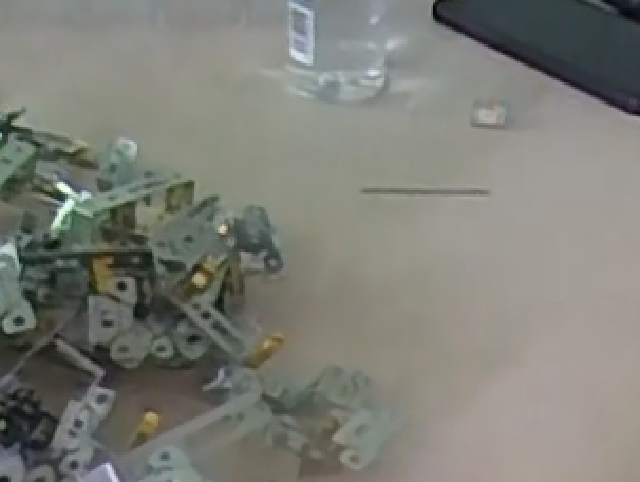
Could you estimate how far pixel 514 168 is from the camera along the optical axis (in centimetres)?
63.6

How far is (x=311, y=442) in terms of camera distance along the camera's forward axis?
467 mm

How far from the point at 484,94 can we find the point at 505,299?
6.88 inches

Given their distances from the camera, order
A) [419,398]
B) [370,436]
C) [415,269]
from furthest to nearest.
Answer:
[415,269] > [419,398] > [370,436]

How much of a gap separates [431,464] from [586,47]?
0.366 metres

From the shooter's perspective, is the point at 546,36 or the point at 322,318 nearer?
the point at 322,318

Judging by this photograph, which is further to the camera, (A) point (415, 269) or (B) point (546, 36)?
(B) point (546, 36)

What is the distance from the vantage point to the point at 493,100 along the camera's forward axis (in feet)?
2.198

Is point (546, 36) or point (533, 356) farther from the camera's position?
point (546, 36)

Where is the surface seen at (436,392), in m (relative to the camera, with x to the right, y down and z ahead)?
(0.048, 0.062, 0.500)

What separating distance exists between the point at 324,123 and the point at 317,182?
8.3 centimetres

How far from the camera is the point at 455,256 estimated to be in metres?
0.571

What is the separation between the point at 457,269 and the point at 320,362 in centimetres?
8.9

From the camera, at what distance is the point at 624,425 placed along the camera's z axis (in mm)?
475

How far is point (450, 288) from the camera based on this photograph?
54.9 centimetres

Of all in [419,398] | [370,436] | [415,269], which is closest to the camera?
[370,436]

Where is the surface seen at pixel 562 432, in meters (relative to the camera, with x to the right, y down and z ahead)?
(0.095, 0.075, 0.477)

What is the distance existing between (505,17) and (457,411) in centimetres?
35.0

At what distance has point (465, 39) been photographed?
0.750 meters

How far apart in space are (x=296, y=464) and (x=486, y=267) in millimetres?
152

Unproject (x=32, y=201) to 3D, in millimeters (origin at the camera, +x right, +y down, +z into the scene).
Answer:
(-142, -19, 588)

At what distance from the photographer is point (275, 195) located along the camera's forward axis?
582 mm

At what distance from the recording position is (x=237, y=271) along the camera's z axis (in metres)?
0.524
